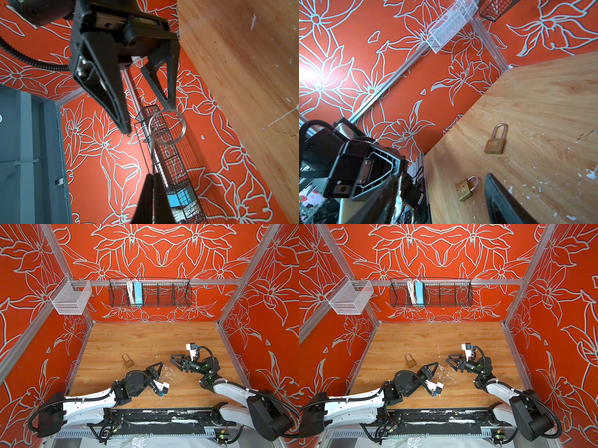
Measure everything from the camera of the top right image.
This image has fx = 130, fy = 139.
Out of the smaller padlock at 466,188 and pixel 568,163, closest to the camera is pixel 568,163.
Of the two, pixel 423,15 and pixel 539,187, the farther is pixel 423,15.
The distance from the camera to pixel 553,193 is 0.249 meters.
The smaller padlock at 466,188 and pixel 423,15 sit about 0.779 meters from each other.
